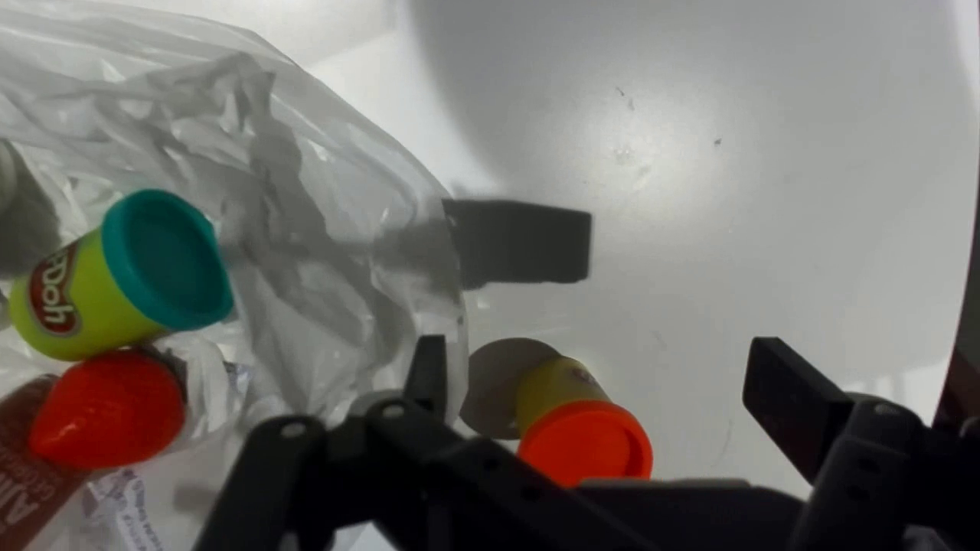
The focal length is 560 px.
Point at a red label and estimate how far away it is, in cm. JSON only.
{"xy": [52, 307], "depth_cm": 18.4}
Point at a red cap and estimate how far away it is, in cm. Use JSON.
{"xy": [586, 442], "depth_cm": 20.3}
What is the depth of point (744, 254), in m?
0.242
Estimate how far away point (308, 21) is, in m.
0.195
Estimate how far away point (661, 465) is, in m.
0.279
